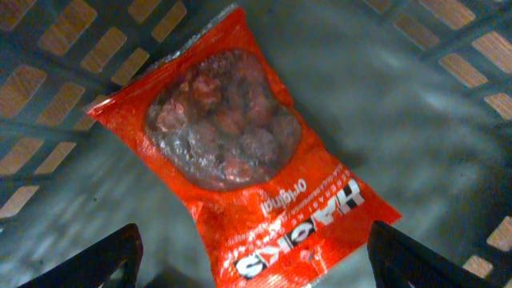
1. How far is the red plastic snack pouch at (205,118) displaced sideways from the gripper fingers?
30 mm left
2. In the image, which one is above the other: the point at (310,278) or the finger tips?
the finger tips
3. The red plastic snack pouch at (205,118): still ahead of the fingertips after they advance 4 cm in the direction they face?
yes
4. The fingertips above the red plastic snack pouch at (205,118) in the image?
no
